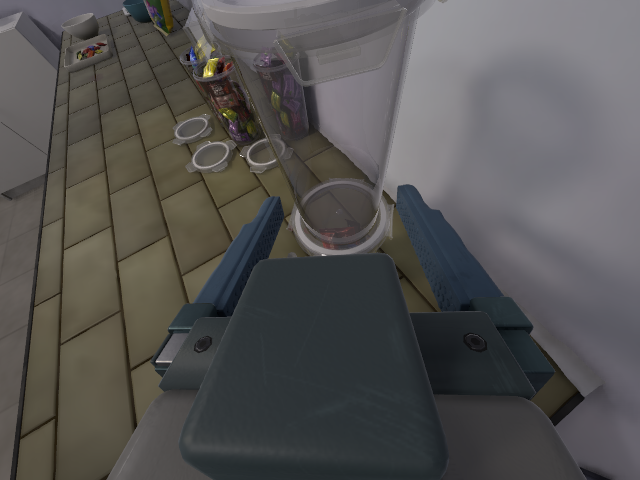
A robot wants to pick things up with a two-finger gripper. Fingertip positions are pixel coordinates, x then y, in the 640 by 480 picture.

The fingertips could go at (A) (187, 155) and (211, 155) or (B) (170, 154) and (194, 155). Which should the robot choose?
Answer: A

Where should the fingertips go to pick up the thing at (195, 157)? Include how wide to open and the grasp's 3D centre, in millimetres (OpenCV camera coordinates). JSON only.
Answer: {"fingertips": [[187, 157], [211, 159]], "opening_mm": 67, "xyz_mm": [-277, -188, 533]}

